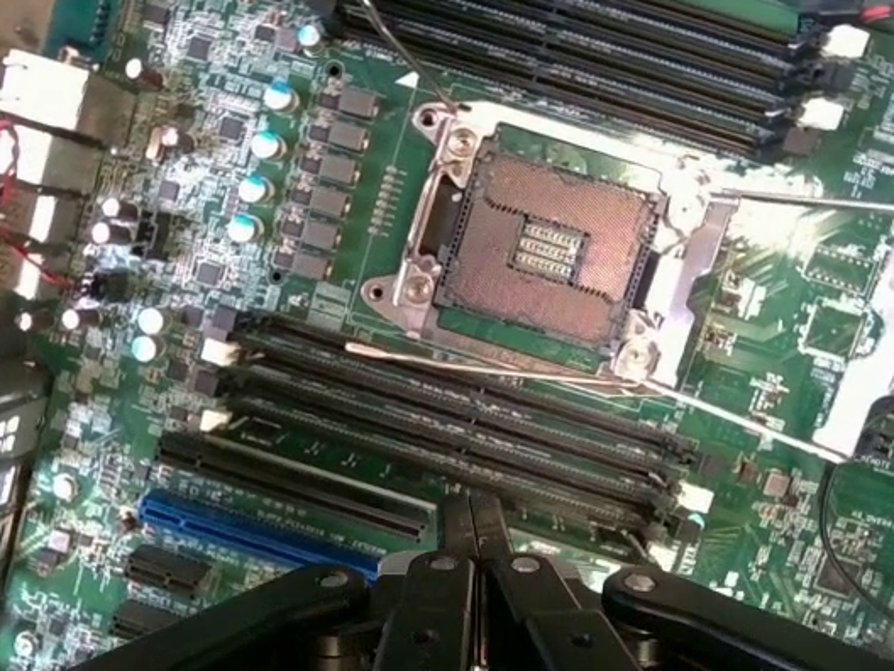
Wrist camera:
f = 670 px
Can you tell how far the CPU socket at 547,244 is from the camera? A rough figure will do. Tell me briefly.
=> The camera is separated from the CPU socket at 547,244 by 21 cm.
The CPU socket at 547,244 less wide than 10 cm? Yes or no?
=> yes
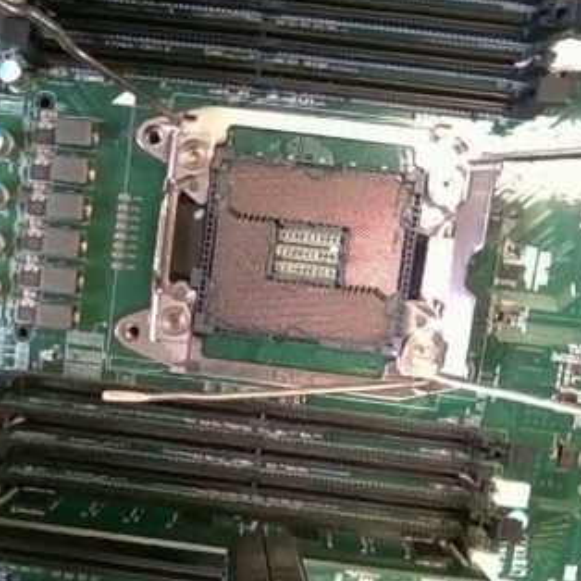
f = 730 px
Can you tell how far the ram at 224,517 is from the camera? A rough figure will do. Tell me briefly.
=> The camera is separated from the ram at 224,517 by 21 cm.
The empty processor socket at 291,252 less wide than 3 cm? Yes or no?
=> no
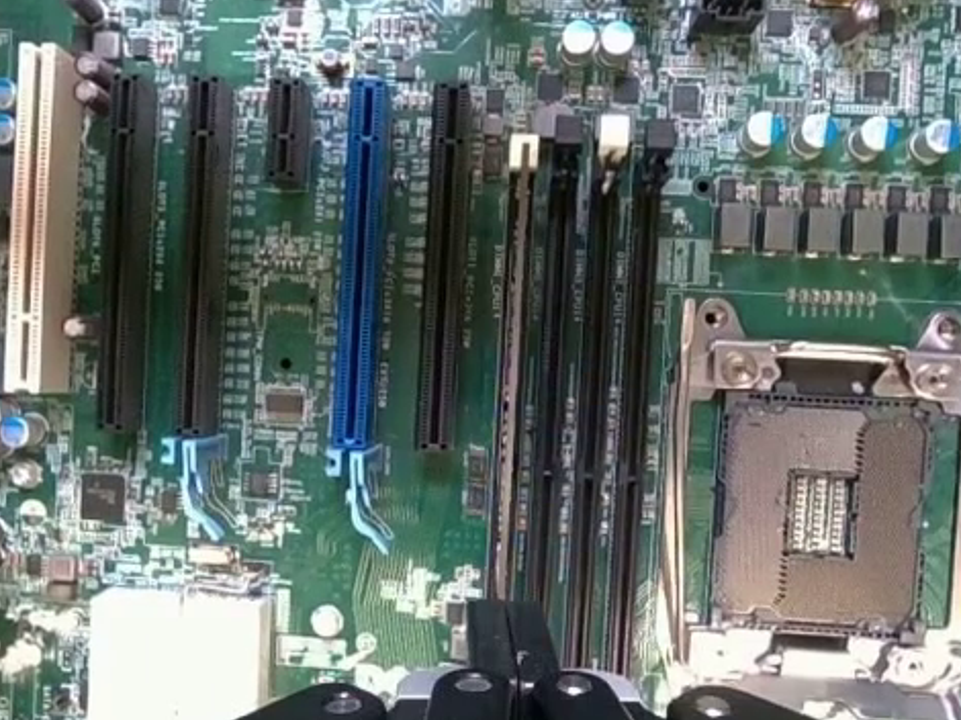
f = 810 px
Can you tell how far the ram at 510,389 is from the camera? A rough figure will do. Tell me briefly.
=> The camera is separated from the ram at 510,389 by 20 cm.
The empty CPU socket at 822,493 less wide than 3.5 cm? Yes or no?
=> no
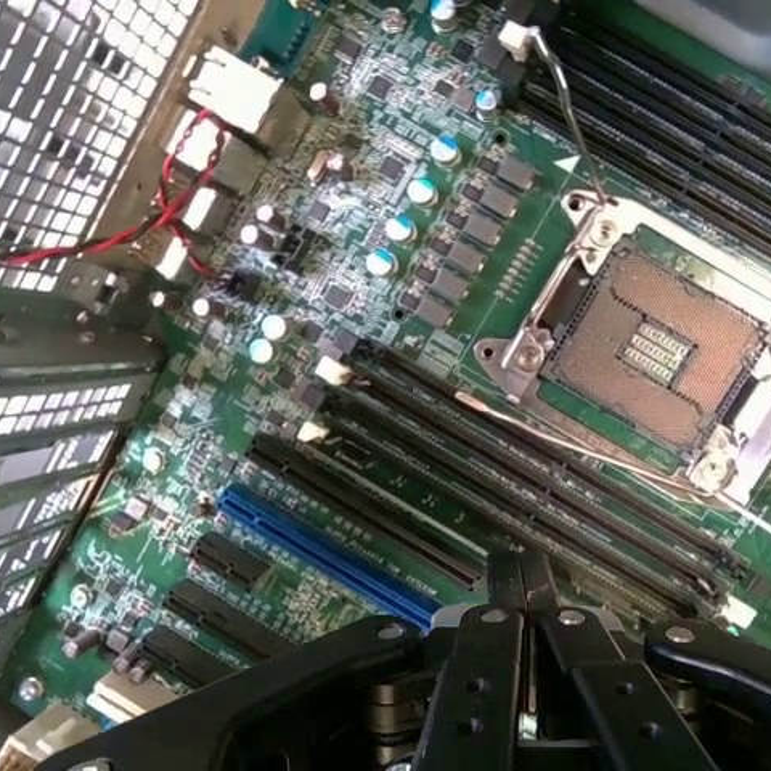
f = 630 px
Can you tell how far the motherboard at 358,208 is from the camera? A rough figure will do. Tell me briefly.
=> The camera is separated from the motherboard at 358,208 by 21 cm.
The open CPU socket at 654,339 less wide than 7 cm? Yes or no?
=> yes
